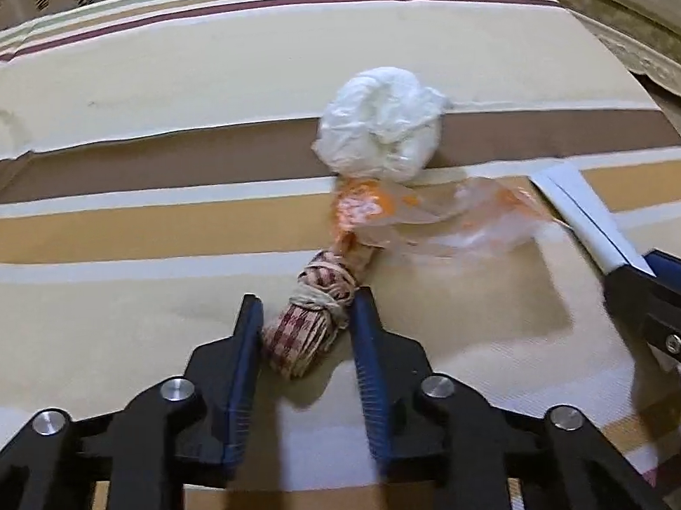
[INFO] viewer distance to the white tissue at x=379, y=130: 5.2 inches.
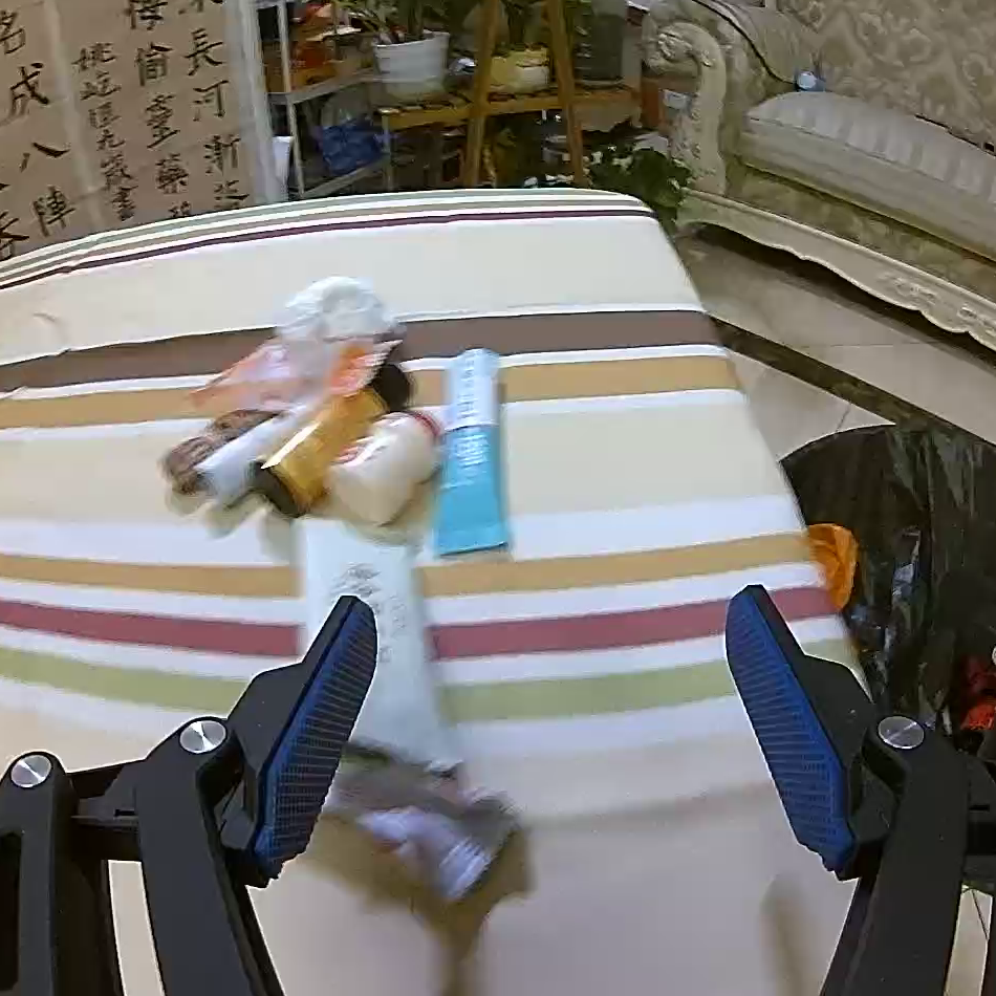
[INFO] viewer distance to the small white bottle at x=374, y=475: 7.5 inches.
